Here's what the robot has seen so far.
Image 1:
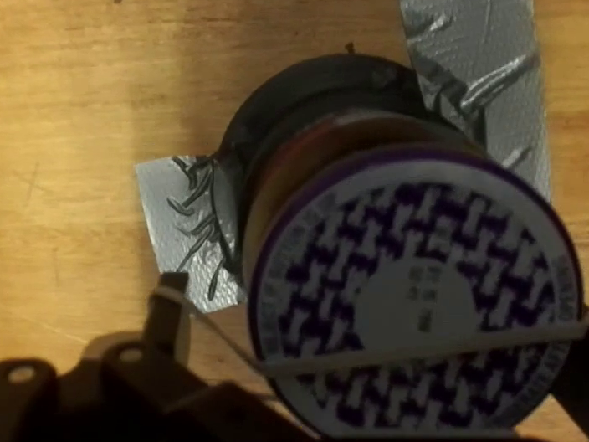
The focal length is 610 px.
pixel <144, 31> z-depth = 23 centimeters.
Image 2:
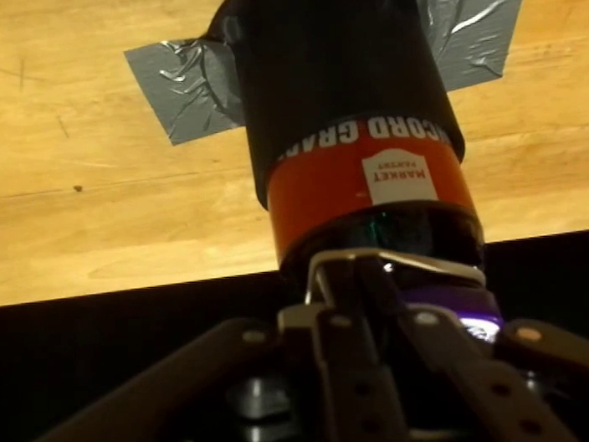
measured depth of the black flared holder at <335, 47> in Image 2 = 21 centimeters.
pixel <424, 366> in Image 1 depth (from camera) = 13 centimeters.
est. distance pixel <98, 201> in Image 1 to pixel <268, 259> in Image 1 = 14 centimeters.
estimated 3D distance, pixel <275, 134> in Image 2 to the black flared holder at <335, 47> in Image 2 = 4 centimeters.
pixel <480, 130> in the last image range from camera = 35 centimeters.
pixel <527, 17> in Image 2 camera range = 28 centimeters.
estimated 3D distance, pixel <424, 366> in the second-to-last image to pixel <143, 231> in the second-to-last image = 15 centimeters.
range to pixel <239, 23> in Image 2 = 23 centimeters.
